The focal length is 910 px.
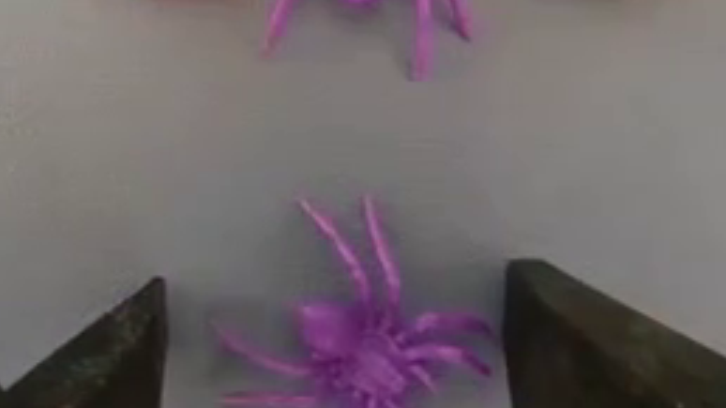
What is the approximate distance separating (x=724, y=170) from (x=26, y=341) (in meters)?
0.085

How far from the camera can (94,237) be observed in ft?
0.338

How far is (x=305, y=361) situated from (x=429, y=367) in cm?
1.5

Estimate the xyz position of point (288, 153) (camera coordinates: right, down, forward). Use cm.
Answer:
(-0.9, -0.6, 10.6)

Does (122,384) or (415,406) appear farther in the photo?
(415,406)

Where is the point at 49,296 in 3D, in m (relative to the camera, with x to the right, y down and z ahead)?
(-0.036, 0.011, 0.103)

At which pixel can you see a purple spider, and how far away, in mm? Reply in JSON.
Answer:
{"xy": [358, 358], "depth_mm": 108}

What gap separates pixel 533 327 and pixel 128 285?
0.045 metres

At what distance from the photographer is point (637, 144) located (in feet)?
0.370

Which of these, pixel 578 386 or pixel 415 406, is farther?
pixel 415 406

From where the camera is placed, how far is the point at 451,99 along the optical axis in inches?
4.28

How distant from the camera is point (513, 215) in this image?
11.1cm

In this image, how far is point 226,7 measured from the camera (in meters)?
0.103

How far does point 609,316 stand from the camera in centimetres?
9.3

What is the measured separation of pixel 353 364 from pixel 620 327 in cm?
3.2

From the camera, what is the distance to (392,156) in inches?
4.26

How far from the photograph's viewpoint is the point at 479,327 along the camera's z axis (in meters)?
0.111
